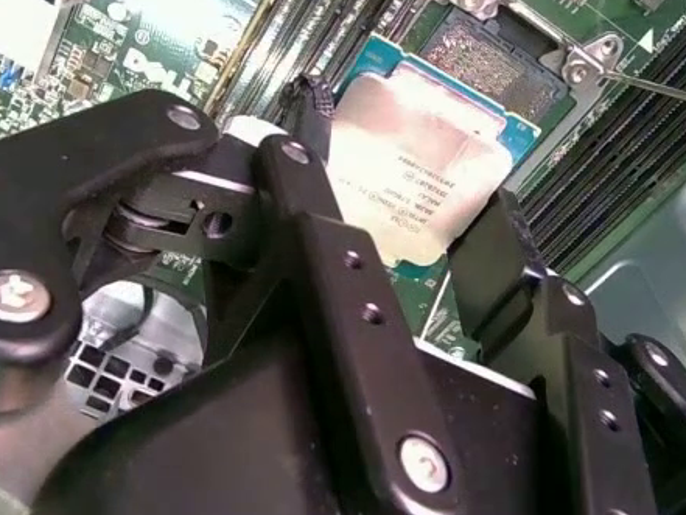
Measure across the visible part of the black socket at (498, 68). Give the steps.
Real size ≈ 5.5 cm
Opposite edges: (435, 29), (560, 106)
Size in pixels = √((560 − 435)² + (106 − 29)²) = 147 px
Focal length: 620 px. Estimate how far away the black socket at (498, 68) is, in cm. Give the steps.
Distance from the camera = focal length × real size ÷ size in pixels = 620 × 5.5 ÷ 147 = 23.2 cm
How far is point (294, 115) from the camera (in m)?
0.139
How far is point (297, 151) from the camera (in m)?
0.115
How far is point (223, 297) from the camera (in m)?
0.110
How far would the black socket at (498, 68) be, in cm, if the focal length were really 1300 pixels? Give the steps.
Distance from the camera = focal length × real size ÷ size in pixels = 1300 × 5.5 ÷ 147 = 48.6 cm
